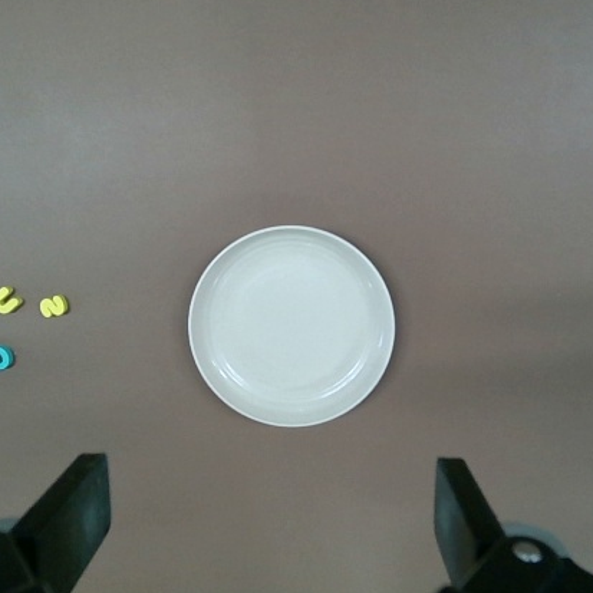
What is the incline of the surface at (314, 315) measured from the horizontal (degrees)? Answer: approx. 0 degrees
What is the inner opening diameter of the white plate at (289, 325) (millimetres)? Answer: approx. 186 millimetres
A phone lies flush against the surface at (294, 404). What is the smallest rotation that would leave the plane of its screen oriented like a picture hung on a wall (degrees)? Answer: approx. 70 degrees
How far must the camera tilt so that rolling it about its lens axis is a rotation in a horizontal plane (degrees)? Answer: approx. 11 degrees
